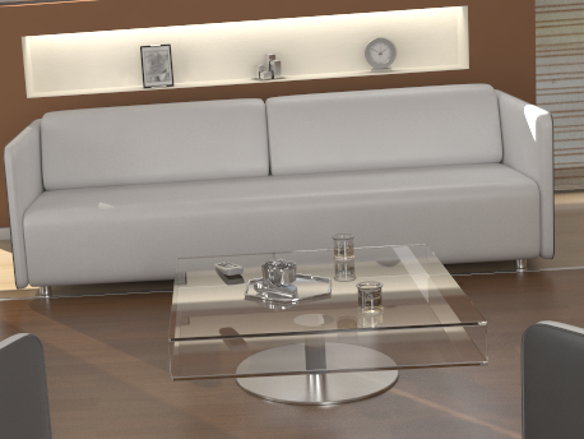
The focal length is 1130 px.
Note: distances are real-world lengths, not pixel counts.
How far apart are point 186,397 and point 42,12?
2.71 m

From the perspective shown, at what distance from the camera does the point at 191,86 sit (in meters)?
5.76

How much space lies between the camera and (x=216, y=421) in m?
3.40

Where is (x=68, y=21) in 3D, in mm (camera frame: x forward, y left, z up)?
(5590, 1125, 1001)

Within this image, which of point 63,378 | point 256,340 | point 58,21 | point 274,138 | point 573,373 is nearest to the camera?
point 573,373

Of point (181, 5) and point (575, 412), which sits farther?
point (181, 5)

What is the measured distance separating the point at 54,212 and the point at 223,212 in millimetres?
705

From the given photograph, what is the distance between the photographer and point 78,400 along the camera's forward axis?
11.8 ft

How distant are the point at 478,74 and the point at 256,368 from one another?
2.97 meters

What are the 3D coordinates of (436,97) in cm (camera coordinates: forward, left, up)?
(527, -65, 56)

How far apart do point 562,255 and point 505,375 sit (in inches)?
58.1

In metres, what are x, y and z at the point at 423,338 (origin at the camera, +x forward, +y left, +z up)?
(3.29, -0.37, -0.34)

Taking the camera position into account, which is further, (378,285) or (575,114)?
(575,114)

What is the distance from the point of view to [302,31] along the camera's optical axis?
19.5ft

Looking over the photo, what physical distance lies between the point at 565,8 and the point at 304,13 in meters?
1.32

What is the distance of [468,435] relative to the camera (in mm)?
3267

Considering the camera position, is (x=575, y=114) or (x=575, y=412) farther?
(x=575, y=114)

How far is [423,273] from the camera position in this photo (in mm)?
3784

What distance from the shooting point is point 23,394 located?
2161 millimetres

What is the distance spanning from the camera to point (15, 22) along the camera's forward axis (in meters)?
5.57

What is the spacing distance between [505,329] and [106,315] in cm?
151

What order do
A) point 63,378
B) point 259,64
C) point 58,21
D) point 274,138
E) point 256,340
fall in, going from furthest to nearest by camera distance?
point 259,64, point 58,21, point 274,138, point 63,378, point 256,340

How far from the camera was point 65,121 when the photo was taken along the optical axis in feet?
17.0
